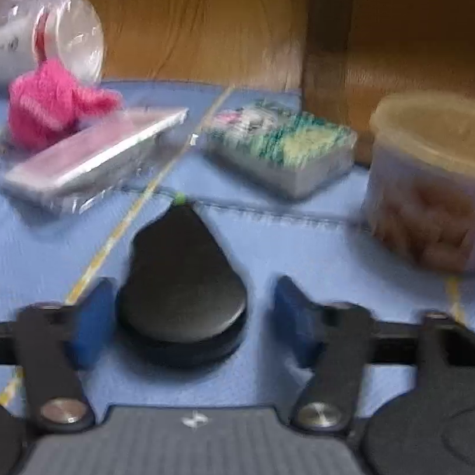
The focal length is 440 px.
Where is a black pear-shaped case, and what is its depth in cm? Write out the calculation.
Location: (183, 293)
Opposite edges: (123, 330), (229, 260)
Size in pixels = sqrt((229 - 123)^2 + (330 - 260)^2) = 127 px
Physical size: about 4.6 cm
Distance from the camera = focal length * physical size / size in pixels = 440 * 4.6 / 127 = 15.9 cm
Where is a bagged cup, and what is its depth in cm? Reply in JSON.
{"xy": [28, 36], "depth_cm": 37.2}
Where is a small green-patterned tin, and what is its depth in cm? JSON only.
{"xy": [279, 147], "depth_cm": 23.2}
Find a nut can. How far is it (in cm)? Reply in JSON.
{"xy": [449, 182], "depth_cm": 15.4}
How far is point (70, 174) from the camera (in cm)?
22.1
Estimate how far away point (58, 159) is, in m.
0.250
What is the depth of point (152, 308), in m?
0.150
